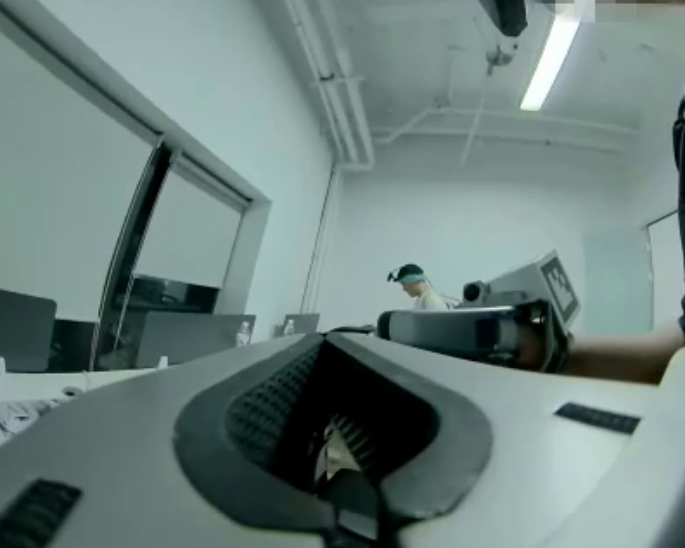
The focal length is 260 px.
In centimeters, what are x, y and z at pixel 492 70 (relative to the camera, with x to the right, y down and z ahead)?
(113.6, -139.1, 138.9)

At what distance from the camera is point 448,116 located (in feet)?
8.84

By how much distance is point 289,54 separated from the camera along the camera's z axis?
146.4 cm

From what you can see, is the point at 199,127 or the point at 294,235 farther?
the point at 294,235

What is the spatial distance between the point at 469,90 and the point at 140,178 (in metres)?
3.13

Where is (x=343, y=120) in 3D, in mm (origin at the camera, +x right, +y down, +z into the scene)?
(27, -1369, 2070)

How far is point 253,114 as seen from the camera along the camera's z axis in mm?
1271

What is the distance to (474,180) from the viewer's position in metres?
2.69

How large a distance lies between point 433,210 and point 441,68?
4.932ft

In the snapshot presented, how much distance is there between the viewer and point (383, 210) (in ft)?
9.25

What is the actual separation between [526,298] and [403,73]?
289.5 centimetres

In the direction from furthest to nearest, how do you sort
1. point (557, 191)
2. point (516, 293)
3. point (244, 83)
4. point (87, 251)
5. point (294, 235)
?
point (557, 191), point (294, 235), point (244, 83), point (87, 251), point (516, 293)

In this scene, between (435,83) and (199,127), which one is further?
(435,83)

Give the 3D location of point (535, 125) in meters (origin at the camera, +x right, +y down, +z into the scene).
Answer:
(2.498, -1.711, 2.563)

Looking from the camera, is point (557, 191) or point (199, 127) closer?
point (199, 127)

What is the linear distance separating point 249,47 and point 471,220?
2587 millimetres

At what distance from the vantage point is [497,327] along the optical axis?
18.0 cm

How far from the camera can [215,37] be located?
81.8 cm

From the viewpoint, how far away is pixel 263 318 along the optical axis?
1861mm

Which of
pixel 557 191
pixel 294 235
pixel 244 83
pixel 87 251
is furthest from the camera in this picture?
pixel 557 191

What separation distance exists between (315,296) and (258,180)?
1512 millimetres

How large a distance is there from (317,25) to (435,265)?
239.2 cm

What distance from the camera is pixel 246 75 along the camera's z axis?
1113 millimetres
